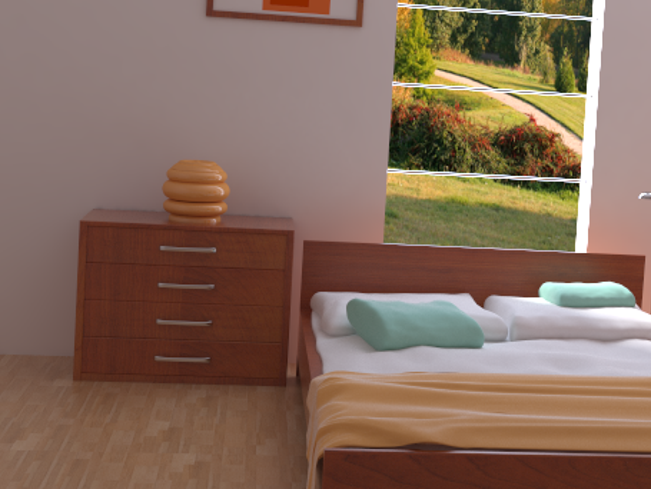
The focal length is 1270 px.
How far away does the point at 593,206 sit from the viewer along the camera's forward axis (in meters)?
5.44

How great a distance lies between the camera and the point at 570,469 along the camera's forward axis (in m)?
3.27

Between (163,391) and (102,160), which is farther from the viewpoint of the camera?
(102,160)

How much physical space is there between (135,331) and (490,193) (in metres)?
3.11

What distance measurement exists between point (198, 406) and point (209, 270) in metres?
0.56

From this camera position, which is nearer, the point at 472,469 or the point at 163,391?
the point at 472,469

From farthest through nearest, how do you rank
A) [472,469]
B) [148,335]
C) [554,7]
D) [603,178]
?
[554,7], [603,178], [148,335], [472,469]

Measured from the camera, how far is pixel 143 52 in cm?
526

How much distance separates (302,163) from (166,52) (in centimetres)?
72

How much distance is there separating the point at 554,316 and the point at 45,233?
2.12 metres

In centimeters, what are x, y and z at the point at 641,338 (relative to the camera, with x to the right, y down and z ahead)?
(118, 35, 467)

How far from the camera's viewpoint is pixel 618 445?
333 cm

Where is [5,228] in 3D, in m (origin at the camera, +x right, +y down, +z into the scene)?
(-1.30, -0.07, 5.33)

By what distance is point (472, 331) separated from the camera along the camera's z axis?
14.6 feet

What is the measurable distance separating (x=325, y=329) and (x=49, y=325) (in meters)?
1.39

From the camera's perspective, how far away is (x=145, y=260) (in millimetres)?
4964

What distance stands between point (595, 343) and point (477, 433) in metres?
1.41

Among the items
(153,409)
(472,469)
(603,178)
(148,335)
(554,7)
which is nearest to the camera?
(472,469)

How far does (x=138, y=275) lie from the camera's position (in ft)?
16.3

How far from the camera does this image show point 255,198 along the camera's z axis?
5.36 meters

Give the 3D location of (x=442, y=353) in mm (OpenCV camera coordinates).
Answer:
(395, 367, 4271)

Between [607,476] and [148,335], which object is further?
[148,335]

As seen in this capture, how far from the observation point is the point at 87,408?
4.64 meters
